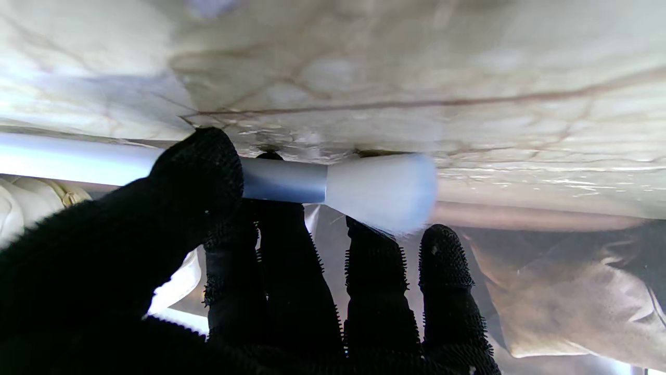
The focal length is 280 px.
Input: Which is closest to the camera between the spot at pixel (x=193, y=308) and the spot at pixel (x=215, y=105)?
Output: the spot at pixel (x=215, y=105)
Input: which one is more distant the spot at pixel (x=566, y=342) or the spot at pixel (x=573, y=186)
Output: the spot at pixel (x=566, y=342)
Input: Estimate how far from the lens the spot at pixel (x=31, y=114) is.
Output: 86 mm
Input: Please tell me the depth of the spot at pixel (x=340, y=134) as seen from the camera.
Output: 80 mm
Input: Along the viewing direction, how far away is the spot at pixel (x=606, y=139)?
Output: 62 mm
